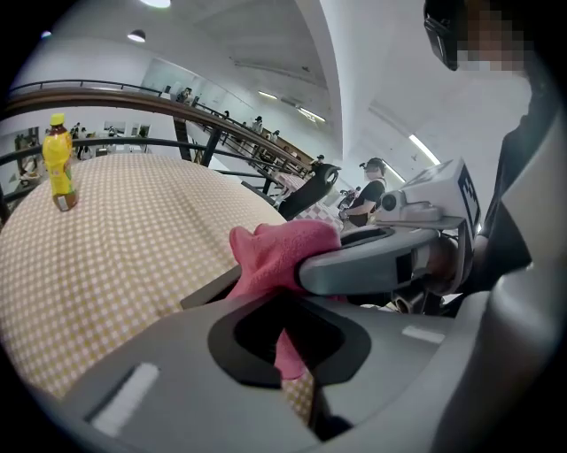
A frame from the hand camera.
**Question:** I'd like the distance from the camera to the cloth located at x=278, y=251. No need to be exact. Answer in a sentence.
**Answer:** From the viewpoint of this photo, the cloth located at x=278, y=251 is 9 cm away.

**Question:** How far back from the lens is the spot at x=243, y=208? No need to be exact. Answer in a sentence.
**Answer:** Relative to the camera, the spot at x=243, y=208 sits at a depth of 54 cm.

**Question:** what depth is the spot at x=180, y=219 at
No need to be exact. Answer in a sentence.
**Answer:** From the viewpoint of this photo, the spot at x=180, y=219 is 31 cm away.

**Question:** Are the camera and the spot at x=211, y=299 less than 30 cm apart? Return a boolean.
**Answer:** True

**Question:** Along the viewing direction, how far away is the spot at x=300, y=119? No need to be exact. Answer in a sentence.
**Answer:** The camera is separated from the spot at x=300, y=119 by 526 cm.

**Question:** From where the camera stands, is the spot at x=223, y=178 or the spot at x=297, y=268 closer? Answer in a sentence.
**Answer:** Checking the spot at x=223, y=178 against the spot at x=297, y=268, the one with less depth is the spot at x=297, y=268.

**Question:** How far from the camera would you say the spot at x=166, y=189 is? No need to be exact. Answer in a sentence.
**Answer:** The spot at x=166, y=189 is at a depth of 34 cm.

